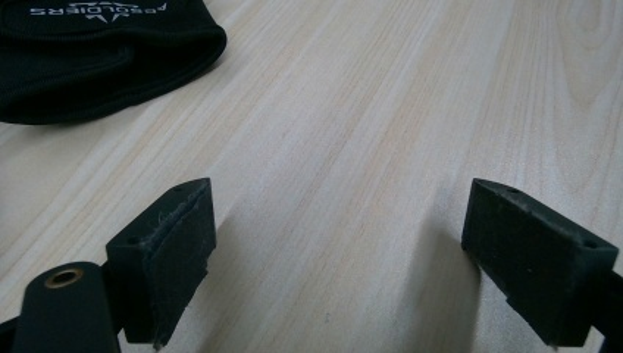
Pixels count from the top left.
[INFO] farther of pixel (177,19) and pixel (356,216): pixel (177,19)
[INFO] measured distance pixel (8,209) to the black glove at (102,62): 0.060 m
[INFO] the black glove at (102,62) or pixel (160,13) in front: the black glove at (102,62)
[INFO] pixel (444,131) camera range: 0.125 m
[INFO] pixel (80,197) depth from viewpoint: 0.110 m
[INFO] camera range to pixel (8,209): 0.107 m
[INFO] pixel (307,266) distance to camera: 0.100 m
